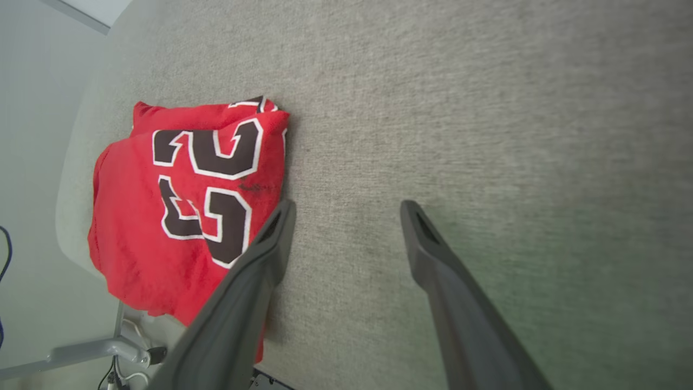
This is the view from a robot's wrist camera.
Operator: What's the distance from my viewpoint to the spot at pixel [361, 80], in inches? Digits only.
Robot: 5.7
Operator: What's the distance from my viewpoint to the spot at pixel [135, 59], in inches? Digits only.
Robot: 13.1
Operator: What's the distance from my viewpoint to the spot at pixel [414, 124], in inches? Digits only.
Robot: 5.1
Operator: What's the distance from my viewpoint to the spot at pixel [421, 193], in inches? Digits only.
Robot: 4.9
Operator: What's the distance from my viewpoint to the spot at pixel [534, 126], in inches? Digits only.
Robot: 4.1
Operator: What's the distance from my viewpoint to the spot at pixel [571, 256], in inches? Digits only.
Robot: 3.8
